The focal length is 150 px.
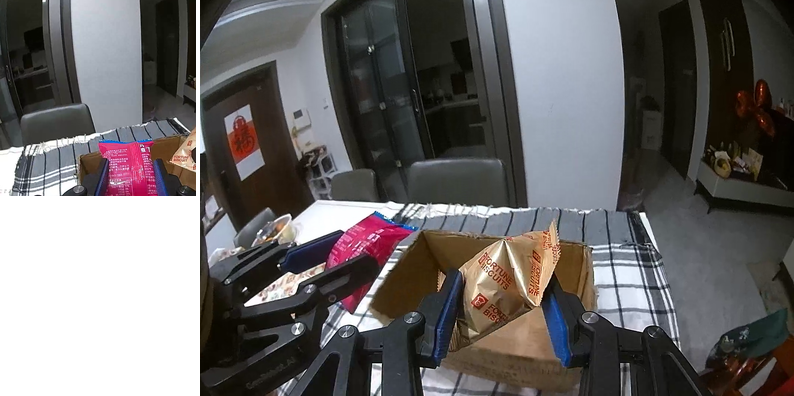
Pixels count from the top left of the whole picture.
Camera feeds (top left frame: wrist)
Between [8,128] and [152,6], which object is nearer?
[8,128]

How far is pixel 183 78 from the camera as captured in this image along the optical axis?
2.236 metres

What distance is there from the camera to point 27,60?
334.1cm

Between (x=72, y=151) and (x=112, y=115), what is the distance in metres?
0.973

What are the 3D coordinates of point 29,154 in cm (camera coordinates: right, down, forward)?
(-30.4, 21.8, 53.6)

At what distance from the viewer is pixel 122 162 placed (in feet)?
0.352

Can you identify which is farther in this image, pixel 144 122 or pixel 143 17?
pixel 143 17

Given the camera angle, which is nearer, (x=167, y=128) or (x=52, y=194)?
(x=52, y=194)

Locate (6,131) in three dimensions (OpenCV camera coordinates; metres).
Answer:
(-1.161, 0.333, 1.522)

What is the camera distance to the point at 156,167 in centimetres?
9.1

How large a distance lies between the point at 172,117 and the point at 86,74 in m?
1.435

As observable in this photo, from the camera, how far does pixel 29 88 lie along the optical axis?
3.160 meters

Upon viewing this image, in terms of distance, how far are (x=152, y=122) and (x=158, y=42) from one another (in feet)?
9.917

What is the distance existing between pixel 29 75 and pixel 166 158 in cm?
336.0

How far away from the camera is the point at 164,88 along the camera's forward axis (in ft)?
10.036

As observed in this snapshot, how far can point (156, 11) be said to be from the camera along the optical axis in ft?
9.255

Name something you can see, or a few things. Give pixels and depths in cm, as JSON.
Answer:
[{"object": "pink packet", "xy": [129, 177], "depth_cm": 9.6}]

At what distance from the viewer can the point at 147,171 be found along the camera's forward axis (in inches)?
3.86
